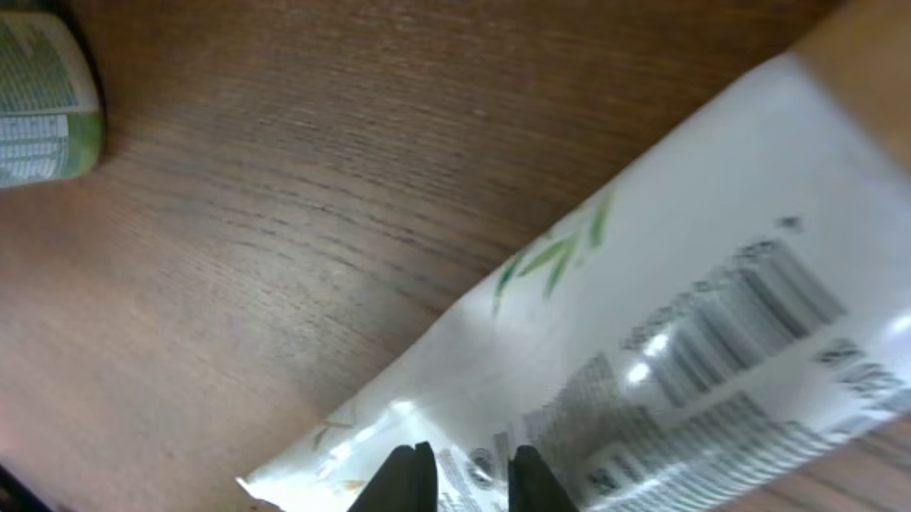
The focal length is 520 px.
Straight-line distance, gripper fingertips to the green packet at 29,126?
(1) 0.095 m
(2) 0.193 m
=> (2) 0.193 m
